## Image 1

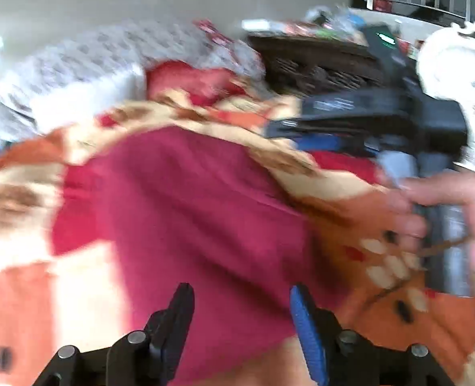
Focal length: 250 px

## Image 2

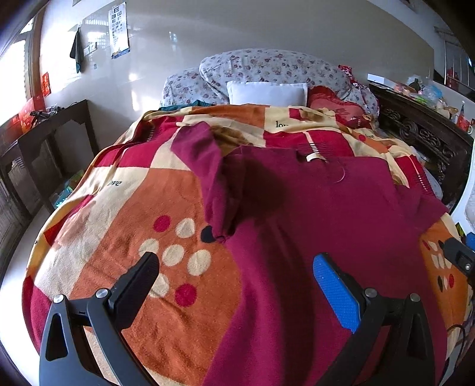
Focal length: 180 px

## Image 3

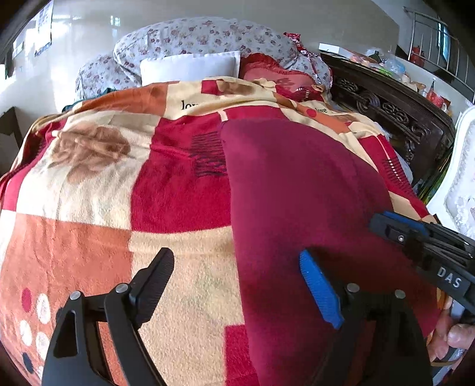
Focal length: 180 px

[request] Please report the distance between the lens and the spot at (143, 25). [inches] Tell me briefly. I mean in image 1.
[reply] The depth of the spot at (143, 25) is 30.3 inches.
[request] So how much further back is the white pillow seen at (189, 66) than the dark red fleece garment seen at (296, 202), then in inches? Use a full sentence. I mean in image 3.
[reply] The white pillow seen at (189, 66) sits deeper in the scene than the dark red fleece garment seen at (296, 202), by 15.7 inches.
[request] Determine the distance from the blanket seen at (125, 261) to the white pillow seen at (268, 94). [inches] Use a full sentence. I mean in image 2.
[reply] The blanket seen at (125, 261) and the white pillow seen at (268, 94) are 33.7 inches apart.
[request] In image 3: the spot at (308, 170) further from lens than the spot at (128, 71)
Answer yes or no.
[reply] No
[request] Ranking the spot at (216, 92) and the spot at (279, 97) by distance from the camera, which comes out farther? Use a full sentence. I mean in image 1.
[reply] Looking at the spot at (216, 92) and the spot at (279, 97), the one further back is the spot at (279, 97).
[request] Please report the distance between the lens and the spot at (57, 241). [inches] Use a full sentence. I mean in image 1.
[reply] The camera is separated from the spot at (57, 241) by 9.2 inches.
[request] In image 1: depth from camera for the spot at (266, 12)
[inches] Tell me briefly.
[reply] The spot at (266, 12) sits 49.6 inches from the camera.
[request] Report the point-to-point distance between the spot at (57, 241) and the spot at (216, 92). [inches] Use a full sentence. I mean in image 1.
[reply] As the crow flies, the spot at (57, 241) to the spot at (216, 92) is 27.7 inches.
